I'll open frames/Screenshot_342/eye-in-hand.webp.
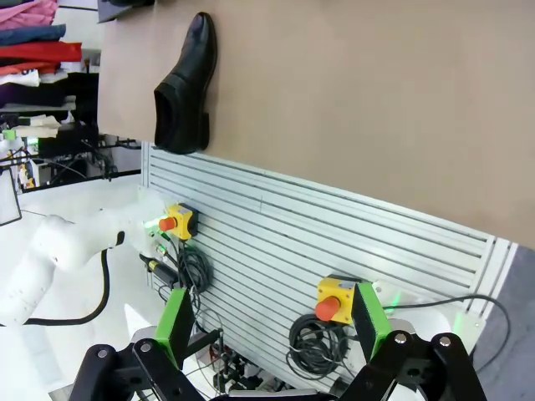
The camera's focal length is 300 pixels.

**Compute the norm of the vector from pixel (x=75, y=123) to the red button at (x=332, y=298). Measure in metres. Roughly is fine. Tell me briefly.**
My estimate is 3.26 m.

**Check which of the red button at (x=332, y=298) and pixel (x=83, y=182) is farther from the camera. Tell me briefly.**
It would be pixel (x=83, y=182).

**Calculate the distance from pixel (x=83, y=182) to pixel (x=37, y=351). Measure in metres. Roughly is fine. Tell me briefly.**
Looks like 1.30 m.

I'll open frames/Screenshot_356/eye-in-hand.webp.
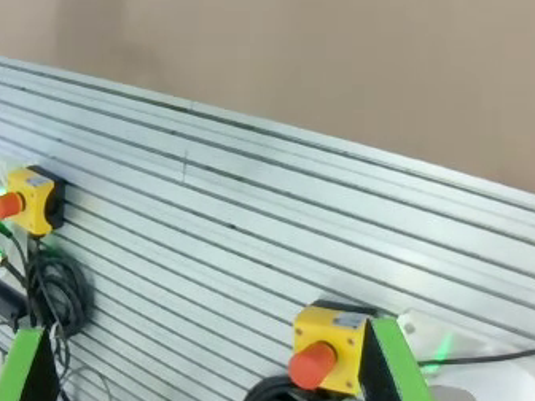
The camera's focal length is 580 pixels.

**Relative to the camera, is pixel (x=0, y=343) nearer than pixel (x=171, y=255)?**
No.

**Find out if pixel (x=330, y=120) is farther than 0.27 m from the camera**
Yes.

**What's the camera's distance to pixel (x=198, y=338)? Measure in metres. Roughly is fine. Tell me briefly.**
I'd estimate 0.75 m.

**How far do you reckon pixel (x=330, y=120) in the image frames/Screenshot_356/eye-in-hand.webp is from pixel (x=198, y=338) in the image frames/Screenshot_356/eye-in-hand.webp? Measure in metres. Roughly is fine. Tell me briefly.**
About 0.43 m, straight-line.

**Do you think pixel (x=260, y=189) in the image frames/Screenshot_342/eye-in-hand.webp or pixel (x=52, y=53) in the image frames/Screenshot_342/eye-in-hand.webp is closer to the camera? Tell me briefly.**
Pretty sure it's pixel (x=260, y=189) in the image frames/Screenshot_342/eye-in-hand.webp.

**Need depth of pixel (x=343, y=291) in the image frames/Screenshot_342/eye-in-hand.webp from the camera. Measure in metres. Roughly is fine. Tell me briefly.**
The camera is 0.54 m from pixel (x=343, y=291) in the image frames/Screenshot_342/eye-in-hand.webp.

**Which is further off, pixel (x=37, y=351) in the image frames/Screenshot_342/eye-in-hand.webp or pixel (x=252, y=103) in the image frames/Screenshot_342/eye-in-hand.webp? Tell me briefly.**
Pixel (x=37, y=351) in the image frames/Screenshot_342/eye-in-hand.webp is deeper.

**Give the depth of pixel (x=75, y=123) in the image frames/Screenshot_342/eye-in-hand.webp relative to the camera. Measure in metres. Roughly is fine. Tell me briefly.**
Close to 2.72 m.

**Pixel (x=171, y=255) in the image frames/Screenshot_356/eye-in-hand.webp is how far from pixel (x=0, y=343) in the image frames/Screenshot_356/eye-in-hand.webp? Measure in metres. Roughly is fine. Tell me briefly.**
My estimate is 0.51 m.

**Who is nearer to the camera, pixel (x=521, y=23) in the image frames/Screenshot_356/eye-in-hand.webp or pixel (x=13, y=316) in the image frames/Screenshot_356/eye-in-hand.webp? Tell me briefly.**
Pixel (x=521, y=23) in the image frames/Screenshot_356/eye-in-hand.webp sits closer.

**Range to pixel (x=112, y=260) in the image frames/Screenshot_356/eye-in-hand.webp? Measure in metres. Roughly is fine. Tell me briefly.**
0.80 m.

